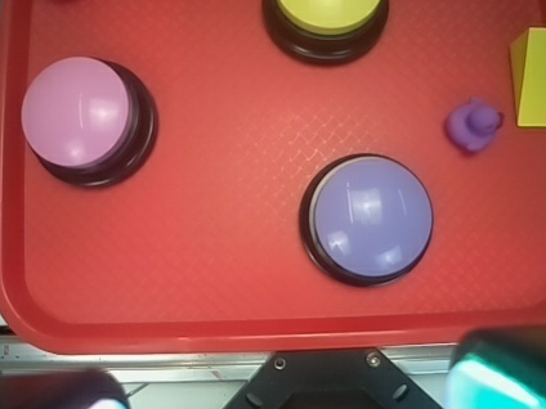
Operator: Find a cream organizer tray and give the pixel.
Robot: not in view
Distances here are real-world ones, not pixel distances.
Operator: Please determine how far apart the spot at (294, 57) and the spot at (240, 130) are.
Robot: 6.4 cm
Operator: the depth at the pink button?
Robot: 26.7 cm
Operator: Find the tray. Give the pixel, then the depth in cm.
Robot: (227, 301), 28.3 cm
